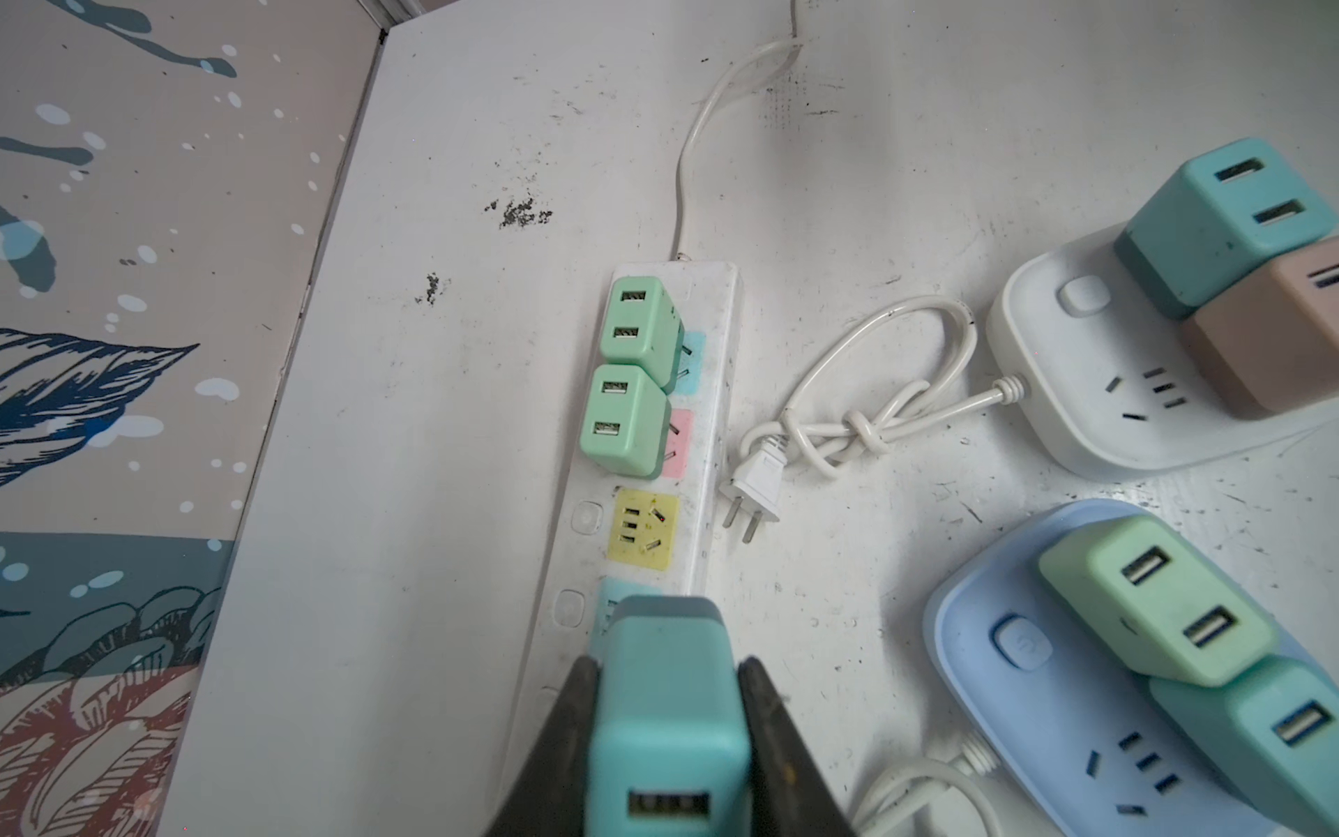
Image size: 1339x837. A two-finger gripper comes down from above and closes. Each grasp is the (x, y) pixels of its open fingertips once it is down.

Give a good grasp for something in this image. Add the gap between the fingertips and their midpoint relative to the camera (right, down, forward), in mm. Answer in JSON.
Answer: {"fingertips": [[752, 411], [783, 557]], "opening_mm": 73, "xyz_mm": [52, 35, 244]}

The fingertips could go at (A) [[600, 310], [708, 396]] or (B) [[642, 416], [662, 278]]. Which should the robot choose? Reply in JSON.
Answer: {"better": "A", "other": "finger_hits_object"}

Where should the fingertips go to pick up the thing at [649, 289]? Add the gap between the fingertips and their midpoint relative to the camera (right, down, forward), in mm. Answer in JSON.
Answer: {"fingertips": [[589, 374], [702, 418]], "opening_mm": 68, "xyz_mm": [-12, -6, 236]}

